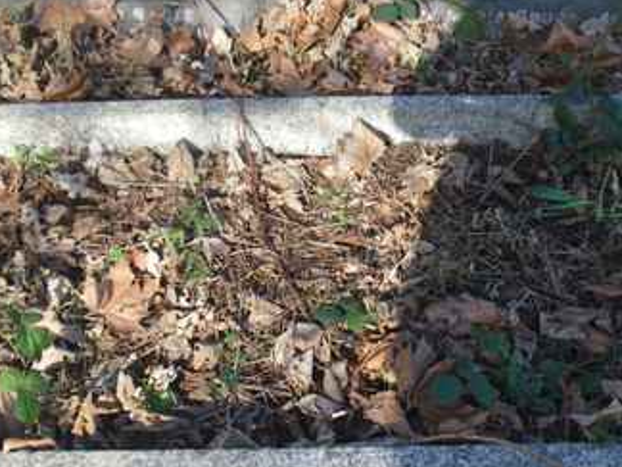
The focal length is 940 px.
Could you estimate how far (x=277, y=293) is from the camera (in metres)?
2.57

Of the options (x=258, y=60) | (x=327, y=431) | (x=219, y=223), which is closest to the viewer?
(x=327, y=431)

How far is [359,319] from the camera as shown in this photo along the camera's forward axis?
7.97ft

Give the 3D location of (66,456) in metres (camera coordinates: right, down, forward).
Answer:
(-0.55, 0.51, 2.15)

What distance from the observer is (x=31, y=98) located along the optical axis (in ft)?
10.5

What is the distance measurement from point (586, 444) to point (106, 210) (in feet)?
5.08

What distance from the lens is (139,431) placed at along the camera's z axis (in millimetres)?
2320

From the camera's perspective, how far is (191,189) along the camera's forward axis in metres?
2.86

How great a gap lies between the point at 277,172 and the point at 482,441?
1.11 m

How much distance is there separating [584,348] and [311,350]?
70 centimetres

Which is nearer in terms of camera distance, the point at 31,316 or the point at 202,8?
the point at 31,316

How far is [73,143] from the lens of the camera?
299 cm

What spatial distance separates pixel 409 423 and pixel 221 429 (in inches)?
18.1

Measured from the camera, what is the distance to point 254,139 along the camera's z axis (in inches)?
115

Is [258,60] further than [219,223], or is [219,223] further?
[258,60]

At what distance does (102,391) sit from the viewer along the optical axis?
2.40 meters

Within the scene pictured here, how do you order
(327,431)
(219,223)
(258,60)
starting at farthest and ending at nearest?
(258,60) → (219,223) → (327,431)

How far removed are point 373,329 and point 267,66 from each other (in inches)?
46.6

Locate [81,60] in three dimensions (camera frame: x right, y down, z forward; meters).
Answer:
(-0.77, -0.58, 3.30)

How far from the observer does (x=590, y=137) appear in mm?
2783

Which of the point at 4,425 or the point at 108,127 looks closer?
the point at 4,425

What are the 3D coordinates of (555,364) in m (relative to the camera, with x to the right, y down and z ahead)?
(0.61, 0.33, 2.30)

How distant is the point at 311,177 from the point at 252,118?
25cm
